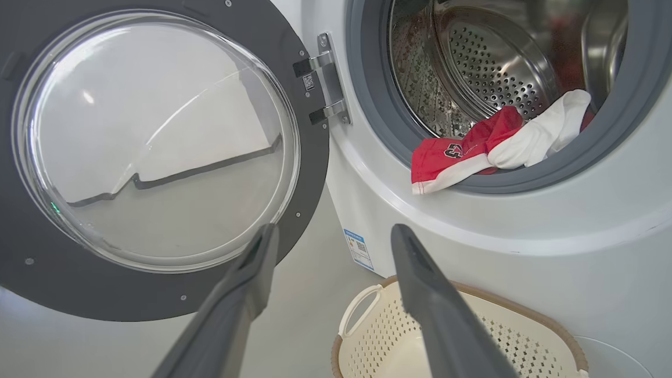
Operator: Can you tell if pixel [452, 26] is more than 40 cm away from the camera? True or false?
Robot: true
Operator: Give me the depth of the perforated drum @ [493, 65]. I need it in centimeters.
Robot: 54.8 cm
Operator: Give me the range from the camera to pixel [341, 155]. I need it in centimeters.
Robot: 49.3 cm
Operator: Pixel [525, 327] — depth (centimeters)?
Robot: 37.0 cm
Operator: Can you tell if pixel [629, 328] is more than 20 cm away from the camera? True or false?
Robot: true
